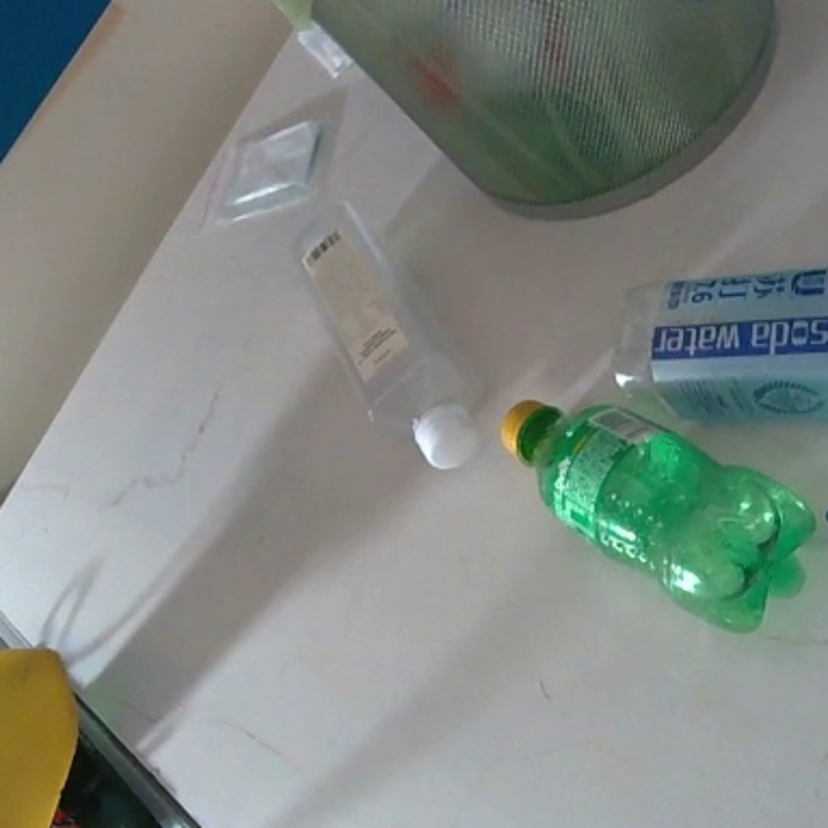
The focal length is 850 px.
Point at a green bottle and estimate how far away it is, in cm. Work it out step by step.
Position in the image: (669, 511)
Opposite edges: (622, 561), (682, 438)
Span in pixels = √((682 − 622)² + (561 − 438)²) = 137 px
Physical span ≈ 5.6 cm
Depth = focal length × physical span ÷ span in pixels = 850 × 5.6 ÷ 137 = 34.7 cm
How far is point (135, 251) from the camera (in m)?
0.811
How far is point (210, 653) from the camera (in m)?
0.511
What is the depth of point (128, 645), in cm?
55.4
